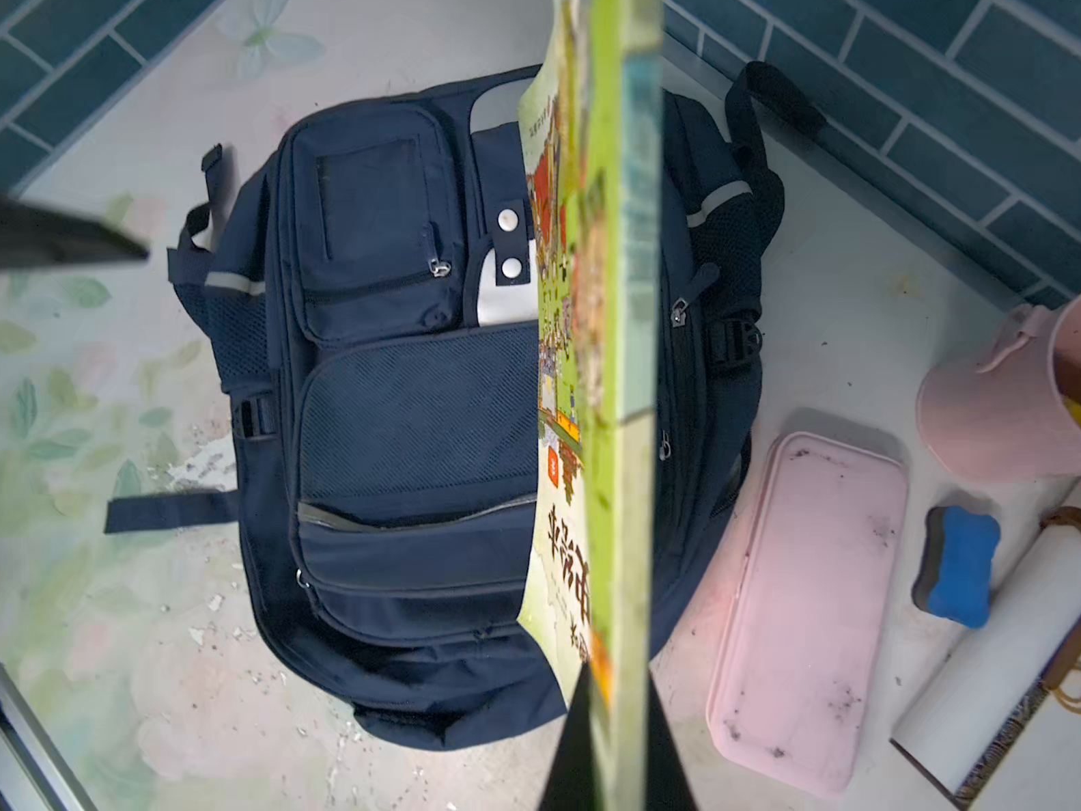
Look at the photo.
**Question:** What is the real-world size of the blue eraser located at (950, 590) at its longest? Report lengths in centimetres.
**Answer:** 6.9 cm.

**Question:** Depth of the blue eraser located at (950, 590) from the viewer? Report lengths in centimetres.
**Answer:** 30.8 cm.

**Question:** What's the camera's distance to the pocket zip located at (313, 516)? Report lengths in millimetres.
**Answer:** 300 mm.

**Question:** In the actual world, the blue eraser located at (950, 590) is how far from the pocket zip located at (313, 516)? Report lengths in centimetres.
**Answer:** 42.3 cm.

